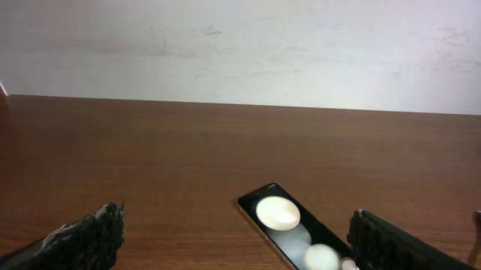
(1) For the next grasp on the phone at (291, 242), shift left or shift right?
Solution: right
(2) how far in front of the tool tip is the phone at (291, 242), along the approach
I need it in m. No need to be exact. Number only.
Solution: 0.13
(3) in my own camera frame should I move up or down so I'm pointing straight at the phone at (291, 242)
Solution: down
